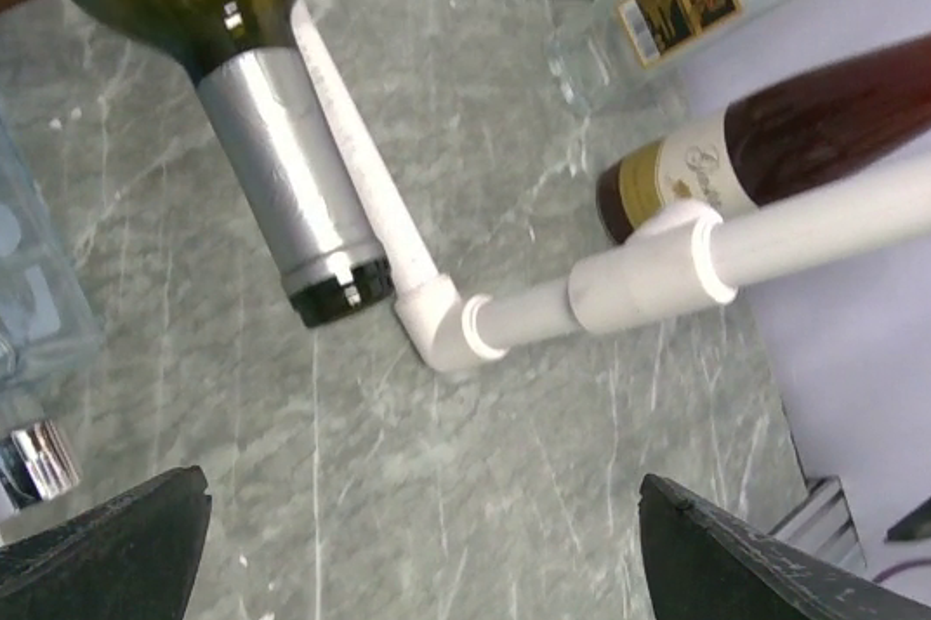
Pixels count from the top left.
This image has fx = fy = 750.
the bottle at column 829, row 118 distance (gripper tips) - 39.5 centimetres
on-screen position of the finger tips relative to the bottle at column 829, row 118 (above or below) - below
